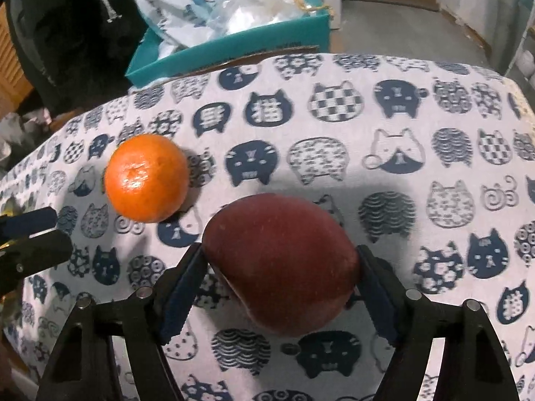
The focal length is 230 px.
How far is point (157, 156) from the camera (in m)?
0.129
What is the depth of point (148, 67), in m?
0.288
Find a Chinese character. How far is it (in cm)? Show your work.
Position in the image: (268, 110)
Endpoints: (252, 111), (281, 109)
Span in pixels = √((281 - 252)² + (111 - 109)²) = 29 px
True span ≈ 2.3 cm
Distance = focal length × true span / span in pixels = 230 × 2.3 / 29 = 18.2 cm
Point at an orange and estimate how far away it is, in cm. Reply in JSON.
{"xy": [147, 178], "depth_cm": 12.5}
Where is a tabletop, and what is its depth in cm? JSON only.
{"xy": [456, 127], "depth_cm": 14.1}
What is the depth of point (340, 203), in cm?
14.9
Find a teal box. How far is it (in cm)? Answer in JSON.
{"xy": [229, 47], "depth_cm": 29.1}
